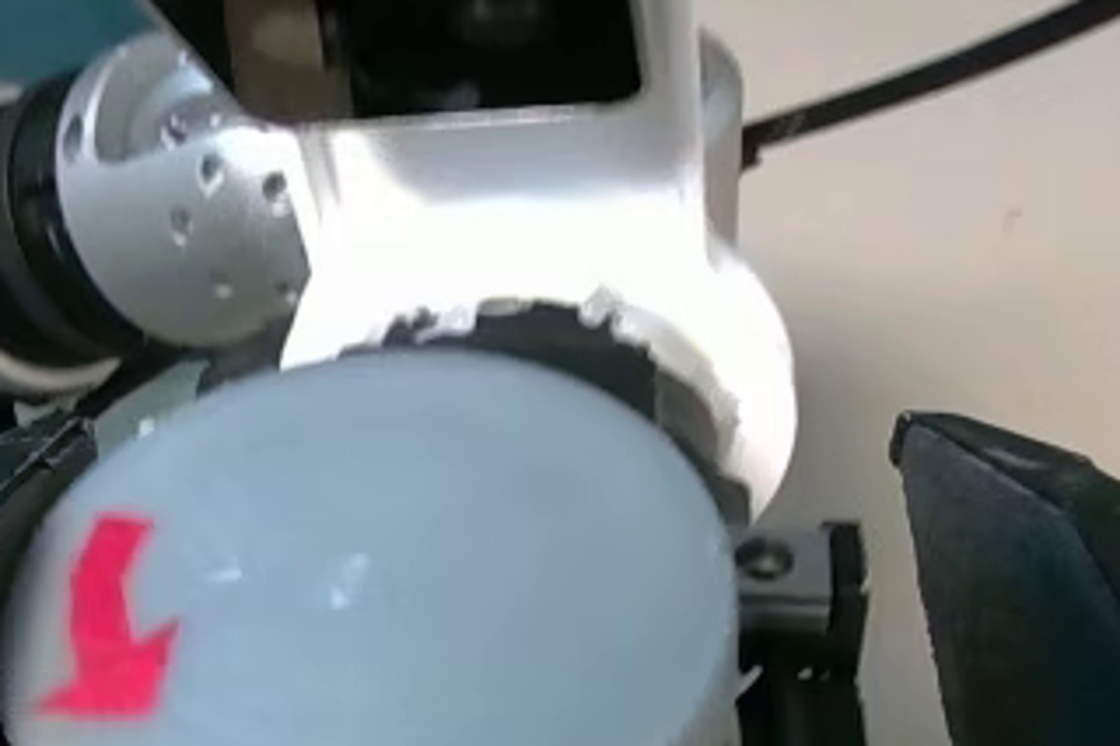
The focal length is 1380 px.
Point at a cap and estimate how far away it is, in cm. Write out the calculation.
Pixel: (376, 667)
Edge pixels: (11, 737), (732, 592)
Size in pixels = √((732 - 11)² + (737 - 592)²) = 735 px
Actual size ≈ 5.1 cm
Distance from the camera = focal length × actual size / size in pixels = 1380 × 5.1 / 735 = 9.6 cm
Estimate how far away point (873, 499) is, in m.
0.398
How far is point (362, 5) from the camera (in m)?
0.142
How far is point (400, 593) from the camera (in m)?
0.098
